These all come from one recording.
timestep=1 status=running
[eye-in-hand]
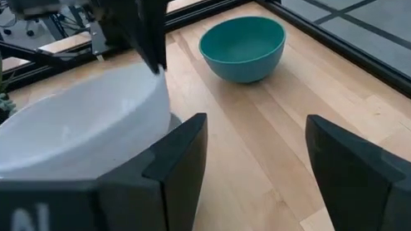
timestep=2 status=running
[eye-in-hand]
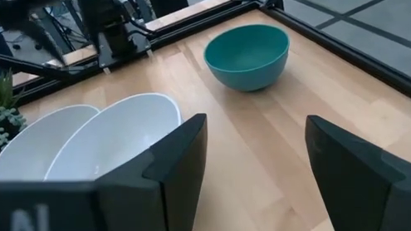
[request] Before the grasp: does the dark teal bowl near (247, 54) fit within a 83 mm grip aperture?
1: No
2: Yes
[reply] 1
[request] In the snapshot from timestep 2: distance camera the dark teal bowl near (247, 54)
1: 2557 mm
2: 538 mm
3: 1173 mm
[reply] 2
